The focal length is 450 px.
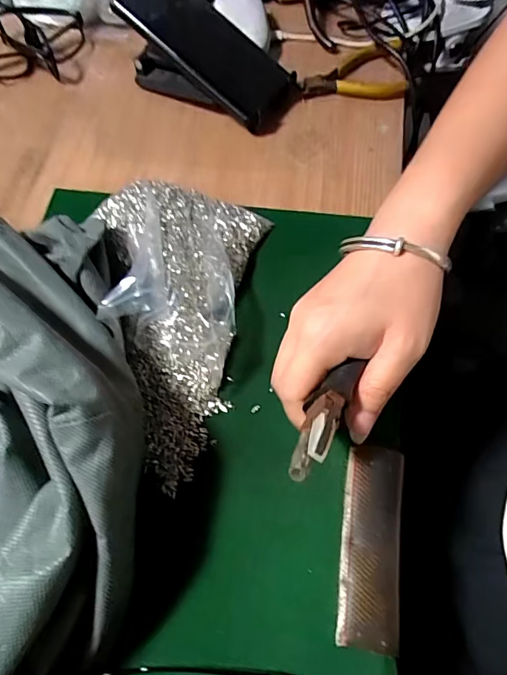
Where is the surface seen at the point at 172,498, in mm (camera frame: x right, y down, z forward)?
(-54, 106, 281)

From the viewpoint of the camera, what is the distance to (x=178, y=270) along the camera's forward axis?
1.118ft

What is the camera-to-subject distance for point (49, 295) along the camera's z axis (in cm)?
26.5

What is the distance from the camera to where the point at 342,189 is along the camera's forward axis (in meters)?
0.416

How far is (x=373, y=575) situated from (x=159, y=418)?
0.166 meters

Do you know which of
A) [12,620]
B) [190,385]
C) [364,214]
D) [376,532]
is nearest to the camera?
[12,620]

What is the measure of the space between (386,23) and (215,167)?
9.62 inches

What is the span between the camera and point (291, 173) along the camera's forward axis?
41.9 centimetres

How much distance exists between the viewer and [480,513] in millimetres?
336

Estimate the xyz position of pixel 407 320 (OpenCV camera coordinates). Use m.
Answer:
(0.073, -0.007, 0.222)

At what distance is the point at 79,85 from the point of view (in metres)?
0.490

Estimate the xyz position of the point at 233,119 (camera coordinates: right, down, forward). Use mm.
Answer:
(-21, -203, 447)

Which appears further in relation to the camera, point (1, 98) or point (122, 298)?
point (1, 98)

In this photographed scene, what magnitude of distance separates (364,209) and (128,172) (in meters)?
0.220

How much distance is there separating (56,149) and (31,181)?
0.043 meters

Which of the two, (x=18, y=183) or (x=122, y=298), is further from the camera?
(x=18, y=183)

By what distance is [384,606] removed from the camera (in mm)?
250

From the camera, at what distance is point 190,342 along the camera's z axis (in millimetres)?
324

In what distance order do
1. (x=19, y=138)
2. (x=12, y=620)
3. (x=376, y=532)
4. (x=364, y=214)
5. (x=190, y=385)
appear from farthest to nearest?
(x=19, y=138), (x=364, y=214), (x=190, y=385), (x=376, y=532), (x=12, y=620)

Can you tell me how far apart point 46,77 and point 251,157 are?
25.0 centimetres

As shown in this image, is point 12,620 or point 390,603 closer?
point 12,620

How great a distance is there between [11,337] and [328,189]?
0.298 metres

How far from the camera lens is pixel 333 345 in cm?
22.1
